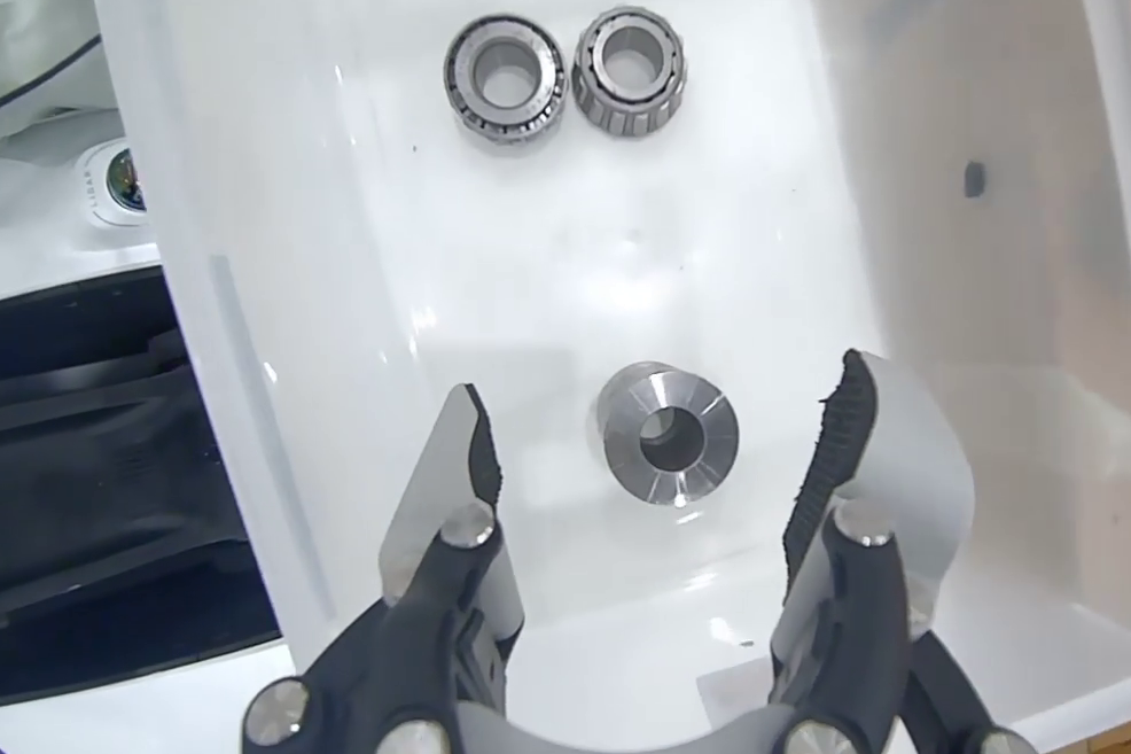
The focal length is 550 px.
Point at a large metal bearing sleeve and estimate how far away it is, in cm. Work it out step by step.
Location: (622, 41)
Edge pixels: (629, 6), (629, 135)
Apparent span = 135 - 6 = 129 px
True span ≈ 3.9 cm
Depth = focal length × true span / apparent span = 550 × 3.9 / 129 = 16.6 cm
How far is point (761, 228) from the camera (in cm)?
19.6
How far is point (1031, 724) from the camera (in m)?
0.124
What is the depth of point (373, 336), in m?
0.184
